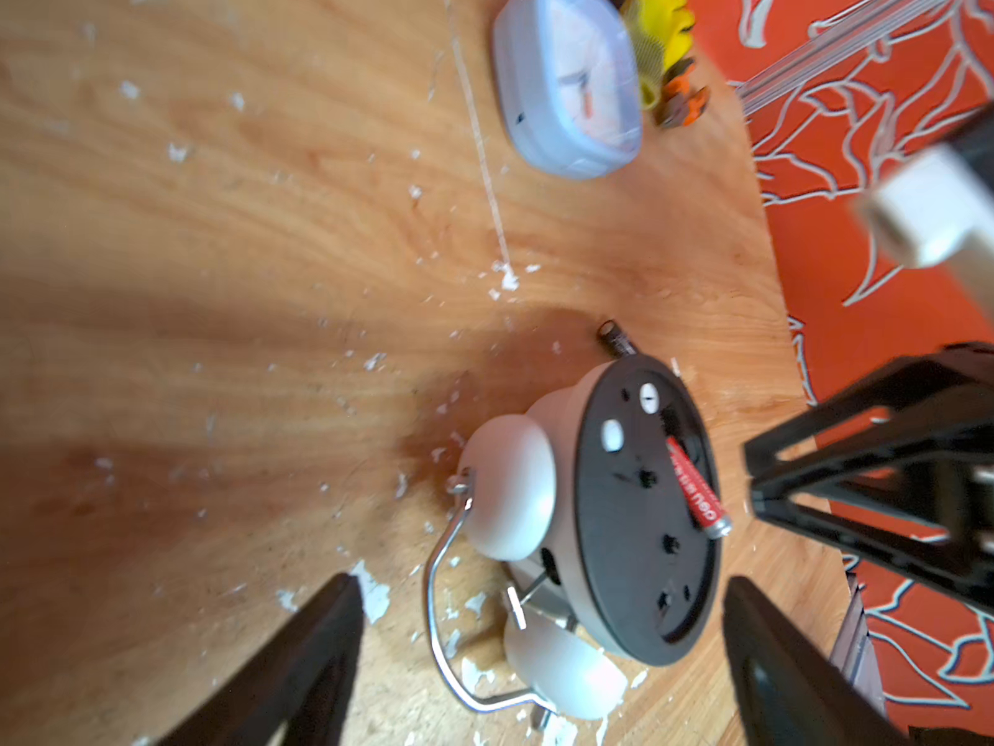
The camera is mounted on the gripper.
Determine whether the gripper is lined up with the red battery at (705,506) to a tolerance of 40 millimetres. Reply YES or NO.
NO
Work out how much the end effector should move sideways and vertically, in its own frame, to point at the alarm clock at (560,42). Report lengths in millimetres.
4 millimetres right, then 129 millimetres up
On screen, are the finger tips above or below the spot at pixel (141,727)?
above
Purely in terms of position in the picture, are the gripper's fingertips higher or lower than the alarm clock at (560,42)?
lower
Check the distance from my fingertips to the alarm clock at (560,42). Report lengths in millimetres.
246 millimetres
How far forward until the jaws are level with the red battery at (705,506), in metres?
0.087 metres
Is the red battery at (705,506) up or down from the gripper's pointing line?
down
